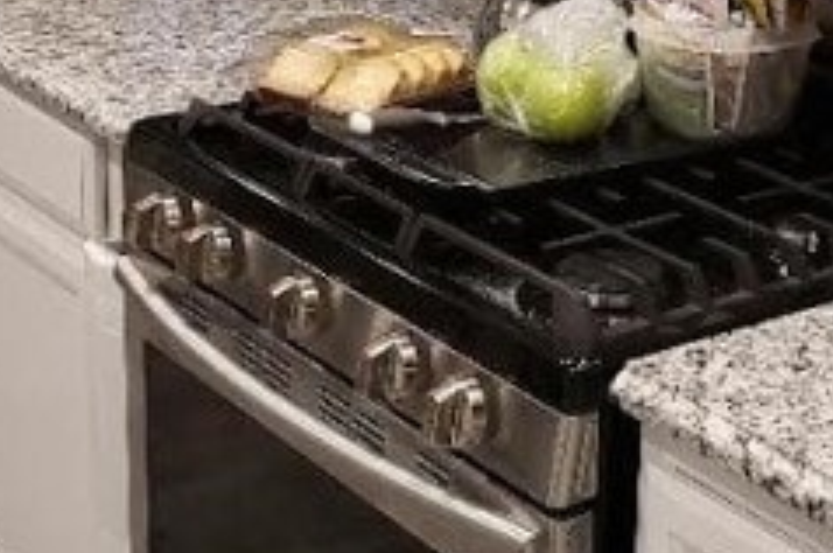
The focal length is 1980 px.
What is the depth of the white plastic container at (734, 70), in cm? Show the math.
Opposite edges: (636, 60), (810, 60)
Actual size ≈ 16.6 cm
Size in pixels = 810 - 636 = 174 px
Distance from the camera = focal length · actual size / size in pixels = 1980 · 16.6 / 174 = 188.9 cm
